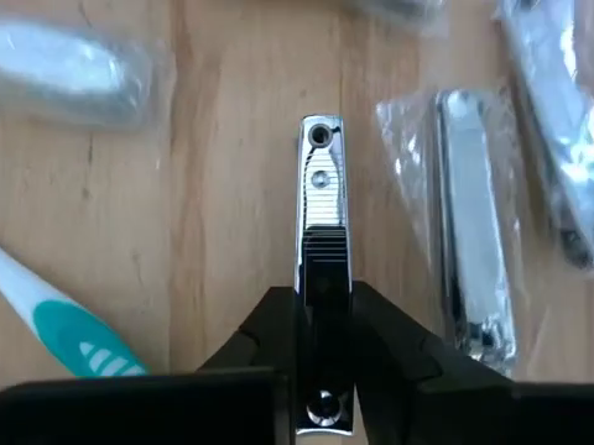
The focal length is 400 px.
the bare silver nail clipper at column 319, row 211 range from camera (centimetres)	10.3
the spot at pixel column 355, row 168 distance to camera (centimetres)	11.4
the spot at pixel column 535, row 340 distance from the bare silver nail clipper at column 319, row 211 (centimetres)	7.6
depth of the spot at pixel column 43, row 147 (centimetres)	10.8
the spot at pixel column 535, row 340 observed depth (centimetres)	11.9
